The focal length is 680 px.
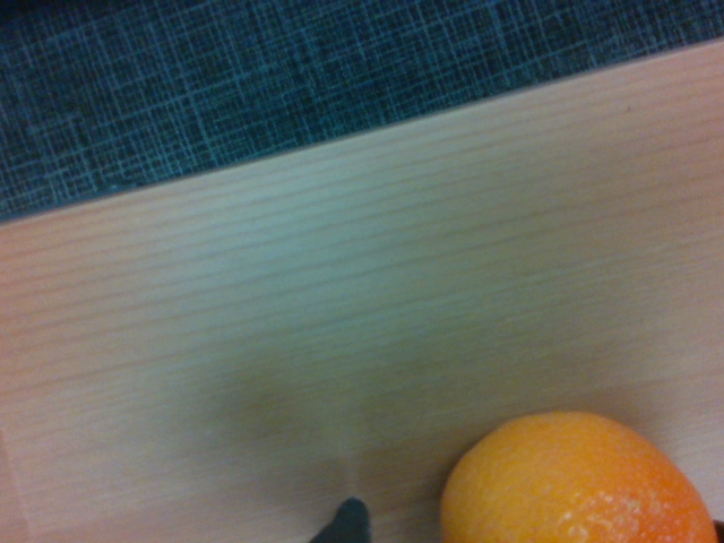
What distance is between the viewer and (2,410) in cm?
12.3

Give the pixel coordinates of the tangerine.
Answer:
(583, 481)
